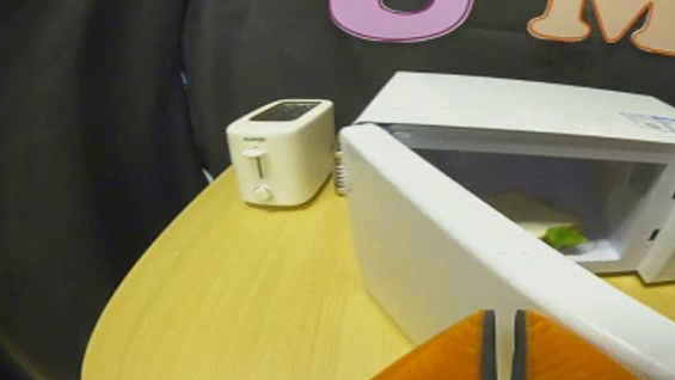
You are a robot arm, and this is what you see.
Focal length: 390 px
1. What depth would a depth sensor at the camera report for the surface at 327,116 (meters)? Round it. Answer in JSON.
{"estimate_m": 0.65}
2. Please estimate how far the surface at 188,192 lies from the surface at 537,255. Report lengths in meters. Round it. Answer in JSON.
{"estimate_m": 0.83}
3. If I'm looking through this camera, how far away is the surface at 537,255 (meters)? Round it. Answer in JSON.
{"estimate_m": 0.15}
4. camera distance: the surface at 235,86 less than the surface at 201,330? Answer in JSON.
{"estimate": false}
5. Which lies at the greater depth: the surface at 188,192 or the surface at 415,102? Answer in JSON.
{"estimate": "surface at 188,192"}
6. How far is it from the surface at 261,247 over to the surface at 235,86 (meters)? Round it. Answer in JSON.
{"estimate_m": 0.39}
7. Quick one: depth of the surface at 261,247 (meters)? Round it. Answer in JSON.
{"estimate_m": 0.52}
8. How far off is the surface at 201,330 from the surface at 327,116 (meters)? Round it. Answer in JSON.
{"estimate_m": 0.43}
